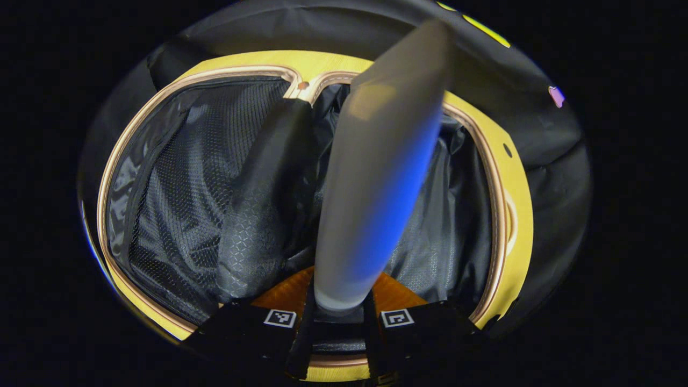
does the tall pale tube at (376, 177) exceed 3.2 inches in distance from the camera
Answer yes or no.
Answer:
no
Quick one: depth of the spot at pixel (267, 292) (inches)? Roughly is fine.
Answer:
Depth: 3 inches.
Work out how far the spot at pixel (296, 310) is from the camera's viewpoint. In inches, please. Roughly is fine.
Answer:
Close to 3 inches.
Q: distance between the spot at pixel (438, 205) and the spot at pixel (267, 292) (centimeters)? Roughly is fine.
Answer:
About 19 centimeters.
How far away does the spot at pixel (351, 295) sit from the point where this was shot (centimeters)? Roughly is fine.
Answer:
I'd say 8 centimeters.
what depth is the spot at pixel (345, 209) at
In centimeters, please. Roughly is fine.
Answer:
That's 6 centimeters.
